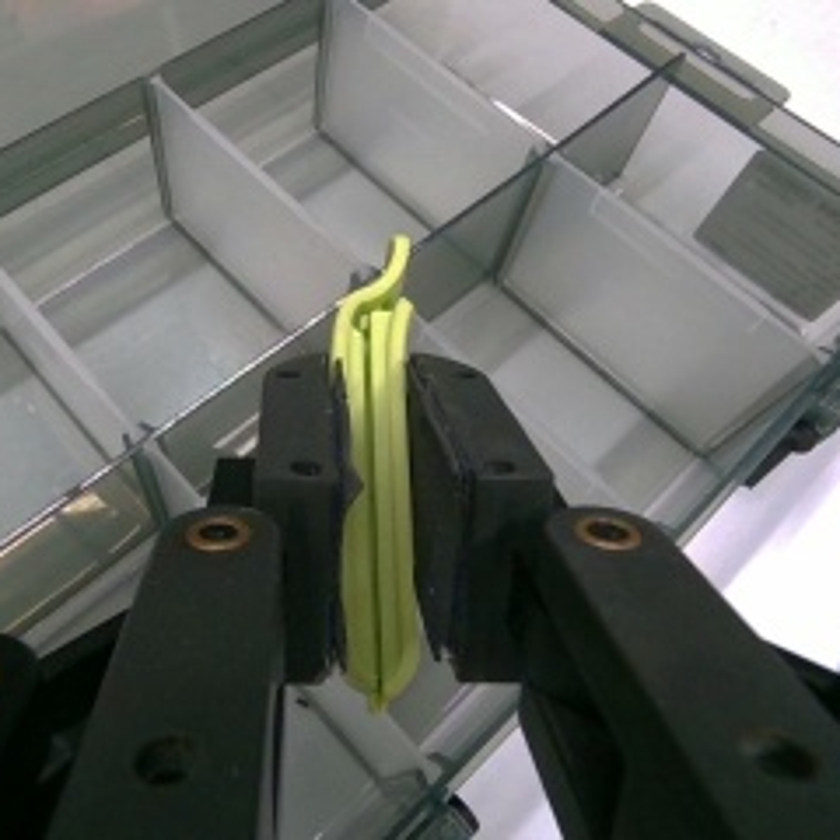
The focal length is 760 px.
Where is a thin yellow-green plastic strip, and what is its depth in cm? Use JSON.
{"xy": [372, 327], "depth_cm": 9.6}
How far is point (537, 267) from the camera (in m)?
0.168
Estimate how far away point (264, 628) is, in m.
0.060
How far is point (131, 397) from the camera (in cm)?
16.3
